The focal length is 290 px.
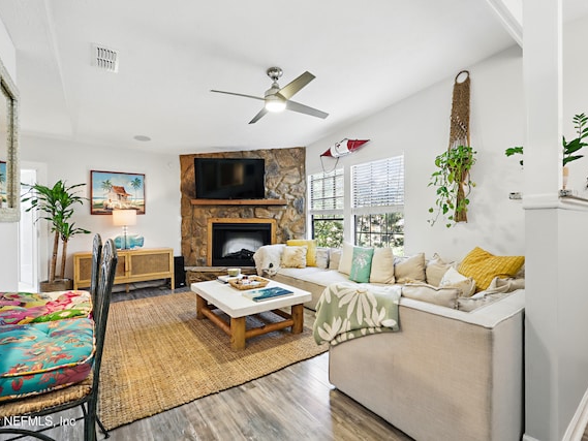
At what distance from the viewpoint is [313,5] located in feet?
7.16

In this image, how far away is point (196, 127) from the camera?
4193mm

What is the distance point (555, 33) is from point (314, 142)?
3959 millimetres

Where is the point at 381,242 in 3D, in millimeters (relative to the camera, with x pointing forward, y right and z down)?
(4303, 1290, 317)

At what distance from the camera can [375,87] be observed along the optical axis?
3466mm

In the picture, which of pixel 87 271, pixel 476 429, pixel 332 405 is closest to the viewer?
pixel 476 429

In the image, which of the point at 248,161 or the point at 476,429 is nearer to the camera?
the point at 476,429

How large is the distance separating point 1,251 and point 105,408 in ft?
3.88

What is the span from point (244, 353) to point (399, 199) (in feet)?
9.22

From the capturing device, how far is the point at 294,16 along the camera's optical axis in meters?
2.27

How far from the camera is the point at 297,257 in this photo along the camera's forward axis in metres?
4.42

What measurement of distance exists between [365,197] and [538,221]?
307cm

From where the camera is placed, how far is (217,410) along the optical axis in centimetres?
177

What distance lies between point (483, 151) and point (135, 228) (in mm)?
5189

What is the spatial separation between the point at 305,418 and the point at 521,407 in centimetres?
112

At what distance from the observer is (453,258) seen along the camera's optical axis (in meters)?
3.41

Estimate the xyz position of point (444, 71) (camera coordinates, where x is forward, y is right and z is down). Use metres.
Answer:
(3.32, 1.71, -1.69)

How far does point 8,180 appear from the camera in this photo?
2032 mm

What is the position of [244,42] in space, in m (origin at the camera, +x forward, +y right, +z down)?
(2.50, -0.42, -1.52)

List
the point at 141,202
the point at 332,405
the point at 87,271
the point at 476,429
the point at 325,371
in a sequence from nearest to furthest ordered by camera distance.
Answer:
the point at 476,429 → the point at 332,405 → the point at 325,371 → the point at 87,271 → the point at 141,202

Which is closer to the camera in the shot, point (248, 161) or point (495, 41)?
point (495, 41)

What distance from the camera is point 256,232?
544 centimetres

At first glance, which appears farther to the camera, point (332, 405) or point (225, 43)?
point (225, 43)
